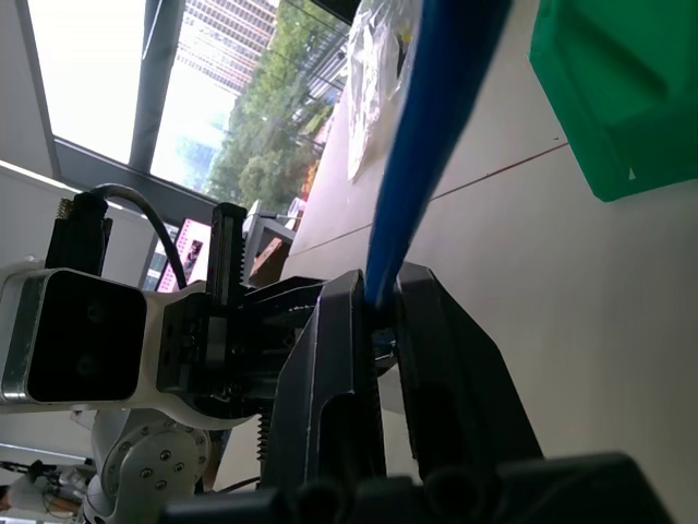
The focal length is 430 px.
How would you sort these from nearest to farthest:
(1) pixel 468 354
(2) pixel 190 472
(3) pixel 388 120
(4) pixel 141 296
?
(1) pixel 468 354, (4) pixel 141 296, (2) pixel 190 472, (3) pixel 388 120

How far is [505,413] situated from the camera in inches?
2.44

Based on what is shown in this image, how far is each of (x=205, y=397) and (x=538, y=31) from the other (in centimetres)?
18.8

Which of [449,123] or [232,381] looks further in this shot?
[232,381]

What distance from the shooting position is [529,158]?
0.259 meters

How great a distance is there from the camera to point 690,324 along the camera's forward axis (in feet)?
0.505

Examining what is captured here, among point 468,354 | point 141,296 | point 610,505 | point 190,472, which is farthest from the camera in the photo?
point 190,472

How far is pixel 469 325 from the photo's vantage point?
7.3 cm

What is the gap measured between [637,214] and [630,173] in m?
0.028

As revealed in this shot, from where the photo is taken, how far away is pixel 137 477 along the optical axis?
22.5cm

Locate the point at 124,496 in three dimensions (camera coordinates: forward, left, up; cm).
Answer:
(22.1, 11.3, -12.1)

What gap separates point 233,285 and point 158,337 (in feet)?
0.119

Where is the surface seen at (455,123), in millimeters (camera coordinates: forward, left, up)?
(52, -13, 17)

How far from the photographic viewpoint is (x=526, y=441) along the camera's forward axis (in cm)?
6.0

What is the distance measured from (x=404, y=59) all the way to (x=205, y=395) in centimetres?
40.5

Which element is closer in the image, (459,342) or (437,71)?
(437,71)

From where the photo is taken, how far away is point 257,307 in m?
0.180

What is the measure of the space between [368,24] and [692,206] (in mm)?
444

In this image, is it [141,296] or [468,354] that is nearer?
[468,354]

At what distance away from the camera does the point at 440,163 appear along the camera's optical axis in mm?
57

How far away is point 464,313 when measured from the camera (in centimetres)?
7.5

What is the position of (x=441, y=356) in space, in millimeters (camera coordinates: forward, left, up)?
(66, -15, -15)
